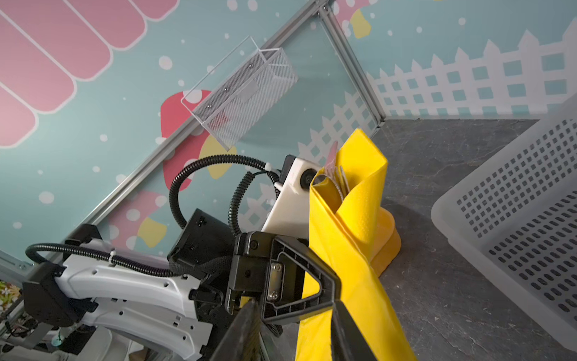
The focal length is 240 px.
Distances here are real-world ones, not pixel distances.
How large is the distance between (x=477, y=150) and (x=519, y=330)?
339 millimetres

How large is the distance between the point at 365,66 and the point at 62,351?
61.56 inches

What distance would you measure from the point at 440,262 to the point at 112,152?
761mm

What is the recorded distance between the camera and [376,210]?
0.515 feet

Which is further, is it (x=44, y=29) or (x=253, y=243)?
(x=44, y=29)

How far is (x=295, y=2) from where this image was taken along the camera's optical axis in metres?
0.706

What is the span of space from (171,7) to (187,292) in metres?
0.627

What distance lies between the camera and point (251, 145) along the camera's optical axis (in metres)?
0.739

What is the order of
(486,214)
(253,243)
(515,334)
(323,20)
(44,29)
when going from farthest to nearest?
(323,20) > (44,29) > (486,214) > (515,334) > (253,243)

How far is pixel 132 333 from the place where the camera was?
1.286ft

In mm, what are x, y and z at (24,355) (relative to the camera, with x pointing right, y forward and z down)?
(-998, 924, 623)

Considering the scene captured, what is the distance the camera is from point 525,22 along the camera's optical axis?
415 mm

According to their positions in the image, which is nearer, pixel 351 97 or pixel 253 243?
pixel 253 243

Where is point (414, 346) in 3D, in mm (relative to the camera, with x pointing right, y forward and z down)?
(193, 358, 239)

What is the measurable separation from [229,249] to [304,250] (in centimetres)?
11.7

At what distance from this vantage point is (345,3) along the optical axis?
0.677 meters

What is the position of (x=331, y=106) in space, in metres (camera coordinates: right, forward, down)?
(0.148, 0.822, -0.239)

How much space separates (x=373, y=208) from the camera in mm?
156

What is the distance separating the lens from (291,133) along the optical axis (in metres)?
0.783

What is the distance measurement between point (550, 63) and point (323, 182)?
21.43 inches

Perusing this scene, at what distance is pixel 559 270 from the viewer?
303mm

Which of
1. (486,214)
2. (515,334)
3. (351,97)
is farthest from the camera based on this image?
(351,97)

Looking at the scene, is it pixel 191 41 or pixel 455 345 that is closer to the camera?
pixel 455 345
